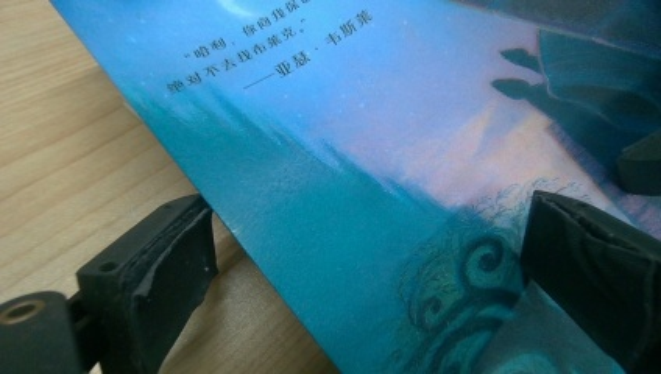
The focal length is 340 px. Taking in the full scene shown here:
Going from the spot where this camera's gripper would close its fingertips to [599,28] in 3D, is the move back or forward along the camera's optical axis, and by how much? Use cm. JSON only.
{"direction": "forward", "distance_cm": 2.1}

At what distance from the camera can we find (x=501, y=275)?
0.086 metres

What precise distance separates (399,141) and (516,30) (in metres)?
0.080

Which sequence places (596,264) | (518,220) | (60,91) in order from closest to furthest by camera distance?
(596,264), (518,220), (60,91)

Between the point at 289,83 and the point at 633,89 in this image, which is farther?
the point at 633,89

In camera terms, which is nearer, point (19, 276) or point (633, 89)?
point (19, 276)

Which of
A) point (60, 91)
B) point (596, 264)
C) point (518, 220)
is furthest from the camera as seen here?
point (60, 91)

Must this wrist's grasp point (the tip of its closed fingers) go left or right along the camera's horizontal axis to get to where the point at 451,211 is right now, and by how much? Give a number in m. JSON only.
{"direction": "right", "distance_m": 0.023}

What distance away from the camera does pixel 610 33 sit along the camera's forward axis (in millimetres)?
134

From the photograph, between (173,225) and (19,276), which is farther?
(19,276)

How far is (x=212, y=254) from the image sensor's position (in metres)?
0.088

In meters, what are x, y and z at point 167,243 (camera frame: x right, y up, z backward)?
(-0.032, -0.011, -0.067)

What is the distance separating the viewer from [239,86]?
0.090m

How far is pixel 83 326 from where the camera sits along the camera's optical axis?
0.053 m

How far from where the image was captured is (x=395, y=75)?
0.340ft

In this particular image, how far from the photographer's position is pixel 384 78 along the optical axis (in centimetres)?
10.2

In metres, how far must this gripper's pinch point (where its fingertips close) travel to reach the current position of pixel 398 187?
0.026

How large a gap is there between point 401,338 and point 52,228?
11.0 cm

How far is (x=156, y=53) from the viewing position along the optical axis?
3.46 inches

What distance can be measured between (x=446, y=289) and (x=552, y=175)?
2.07 inches

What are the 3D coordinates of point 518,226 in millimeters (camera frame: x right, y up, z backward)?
(51, -11, -92)

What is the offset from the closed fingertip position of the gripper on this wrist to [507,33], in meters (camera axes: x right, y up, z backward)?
(0.058, 0.066, -0.015)

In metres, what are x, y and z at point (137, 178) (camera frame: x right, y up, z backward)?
(-0.068, 0.003, -0.118)

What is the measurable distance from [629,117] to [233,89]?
137 millimetres

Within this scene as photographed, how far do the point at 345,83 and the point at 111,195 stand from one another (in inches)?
3.39

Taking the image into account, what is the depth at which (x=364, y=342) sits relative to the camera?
2.93 inches

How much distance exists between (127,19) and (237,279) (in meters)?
0.082
